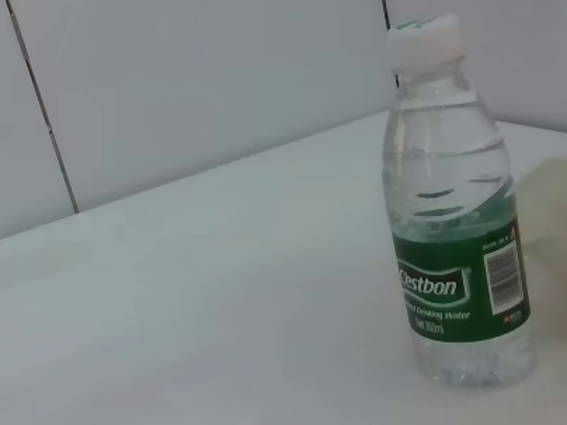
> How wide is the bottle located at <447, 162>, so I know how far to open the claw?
Somewhere near 57 mm.
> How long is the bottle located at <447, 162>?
176 mm or so.
